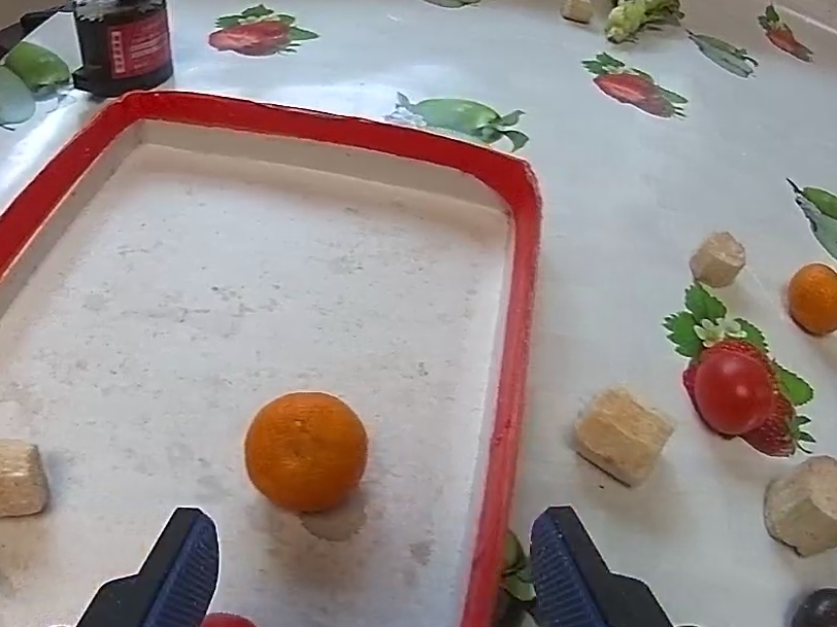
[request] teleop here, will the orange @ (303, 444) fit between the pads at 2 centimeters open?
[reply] No.
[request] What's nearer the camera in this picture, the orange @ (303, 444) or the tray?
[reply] The orange.
